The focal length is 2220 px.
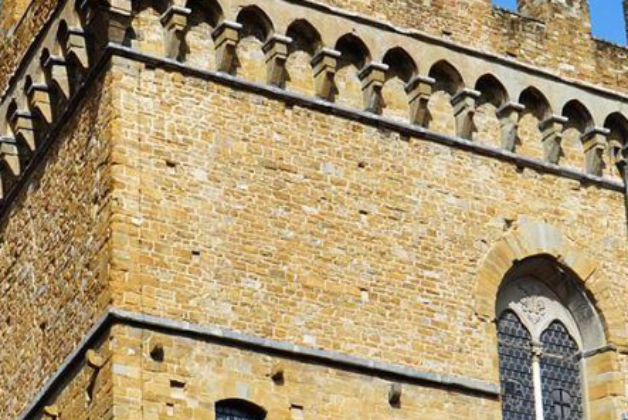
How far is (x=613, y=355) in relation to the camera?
24714mm

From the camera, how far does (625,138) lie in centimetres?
2622

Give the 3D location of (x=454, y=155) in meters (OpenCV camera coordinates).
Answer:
(1.57, -0.61, 24.78)

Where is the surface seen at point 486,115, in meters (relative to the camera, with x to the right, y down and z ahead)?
(1.97, -1.07, 25.31)

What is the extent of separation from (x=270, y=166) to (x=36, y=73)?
10.1ft

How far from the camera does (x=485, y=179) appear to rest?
24.9 metres

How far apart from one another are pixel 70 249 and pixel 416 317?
3.72 metres

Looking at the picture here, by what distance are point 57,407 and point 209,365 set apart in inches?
74.6

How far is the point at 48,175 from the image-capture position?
24.4 meters

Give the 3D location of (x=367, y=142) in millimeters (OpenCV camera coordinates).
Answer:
(587, -734, 24202)

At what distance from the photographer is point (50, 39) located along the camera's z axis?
2411 cm

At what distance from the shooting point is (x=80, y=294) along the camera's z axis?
74.6ft

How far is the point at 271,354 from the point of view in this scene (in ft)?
73.4

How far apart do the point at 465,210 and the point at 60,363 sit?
484 centimetres

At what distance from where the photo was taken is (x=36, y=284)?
24258mm

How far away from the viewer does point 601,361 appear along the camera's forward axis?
2479 centimetres

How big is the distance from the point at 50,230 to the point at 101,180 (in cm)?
161

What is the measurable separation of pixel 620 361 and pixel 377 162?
3.54 metres
